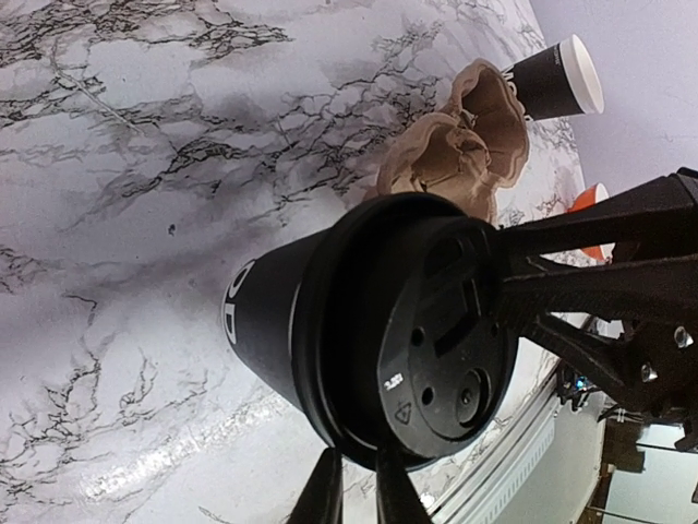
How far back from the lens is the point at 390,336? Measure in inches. Around 3.2 in
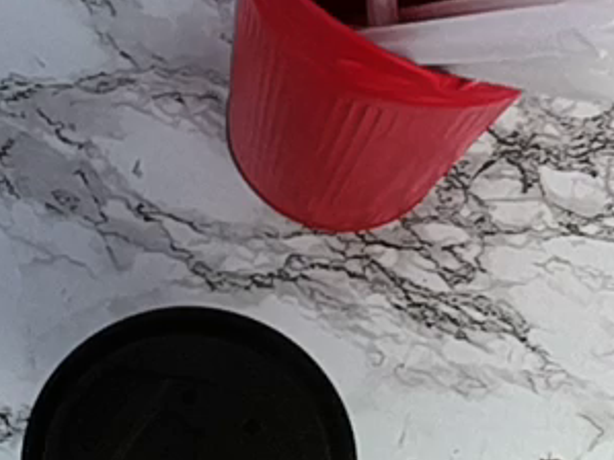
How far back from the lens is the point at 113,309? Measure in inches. Around 11.4 in
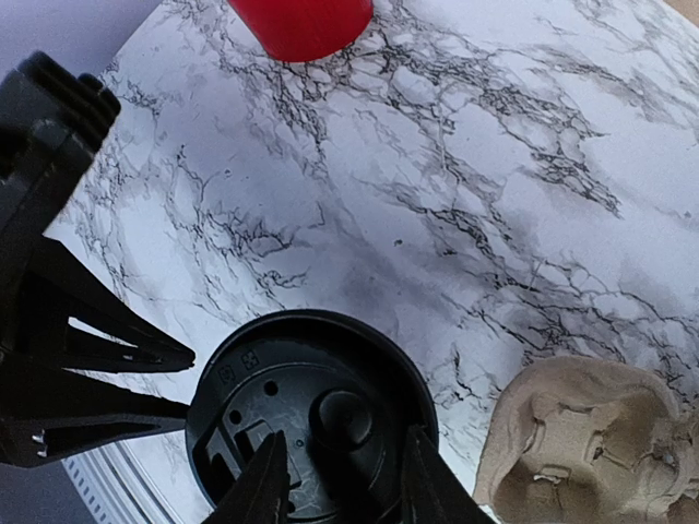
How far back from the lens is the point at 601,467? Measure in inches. Around 6.2 in
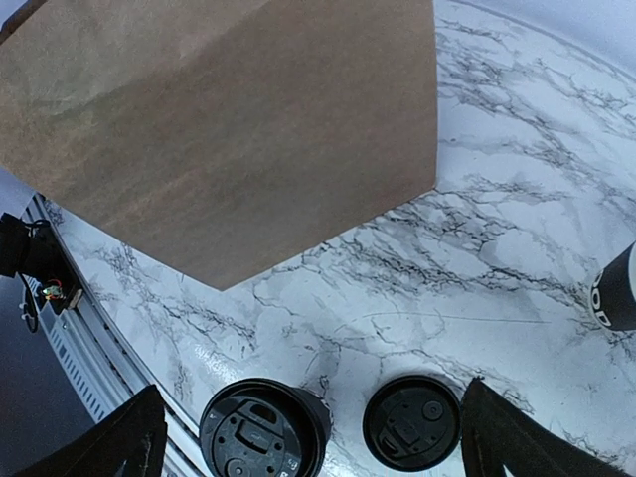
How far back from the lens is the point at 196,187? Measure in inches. Around 8.4 in
